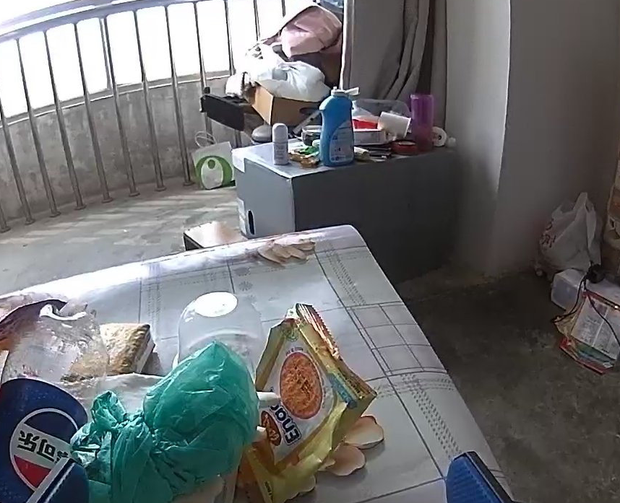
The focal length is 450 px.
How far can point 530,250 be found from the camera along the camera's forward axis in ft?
4.644

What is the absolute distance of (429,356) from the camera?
365 mm

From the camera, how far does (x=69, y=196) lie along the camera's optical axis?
2.134 metres

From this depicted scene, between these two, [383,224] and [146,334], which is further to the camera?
[383,224]

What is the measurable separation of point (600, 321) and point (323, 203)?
0.856 meters

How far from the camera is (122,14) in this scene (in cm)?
185.9

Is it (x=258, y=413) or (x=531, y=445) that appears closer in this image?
(x=258, y=413)

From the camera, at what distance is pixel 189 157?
232.5 centimetres

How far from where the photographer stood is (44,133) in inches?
76.53

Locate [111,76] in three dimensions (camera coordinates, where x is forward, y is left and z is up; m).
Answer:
(1.978, 0.957, 0.935)

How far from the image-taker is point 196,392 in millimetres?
184

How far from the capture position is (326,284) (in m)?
0.456

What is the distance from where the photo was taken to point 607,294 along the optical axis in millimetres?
1138

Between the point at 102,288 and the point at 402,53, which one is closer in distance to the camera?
the point at 102,288

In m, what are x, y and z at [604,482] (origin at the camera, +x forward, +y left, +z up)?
(0.697, -0.646, -0.441)

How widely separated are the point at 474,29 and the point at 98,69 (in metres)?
1.718

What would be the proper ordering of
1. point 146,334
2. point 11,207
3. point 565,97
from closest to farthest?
point 146,334 < point 565,97 < point 11,207

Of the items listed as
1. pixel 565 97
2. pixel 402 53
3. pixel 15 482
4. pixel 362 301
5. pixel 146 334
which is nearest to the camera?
pixel 15 482

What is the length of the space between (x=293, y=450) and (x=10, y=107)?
232.8 cm

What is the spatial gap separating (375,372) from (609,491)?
77.5 centimetres

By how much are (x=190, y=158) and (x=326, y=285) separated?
2.052 meters

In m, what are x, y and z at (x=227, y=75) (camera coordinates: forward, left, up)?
(2.216, 0.410, 0.953)

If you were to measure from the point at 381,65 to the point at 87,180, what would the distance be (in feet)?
5.265
